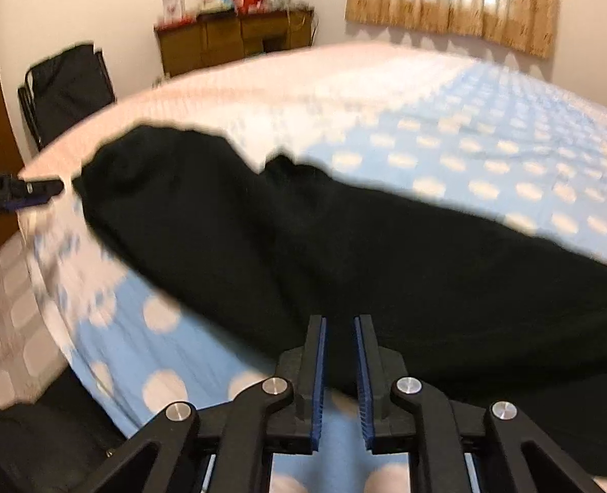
Operator: Camera distance of point (541,168)? Reply in plain English.
Robot: From the look of it, point (541,168) is 286mm from the camera.
Operator: Where along the depth axis is the pants seen at (384,260), counting from the camera? Reply in plain English.
Robot: The pants seen at (384,260) are at a depth of 176mm.
Operator: In this photo, does the wooden cabinet seen at (236,35) lie less than 800mm from the point the shot was taken from?
Robot: No
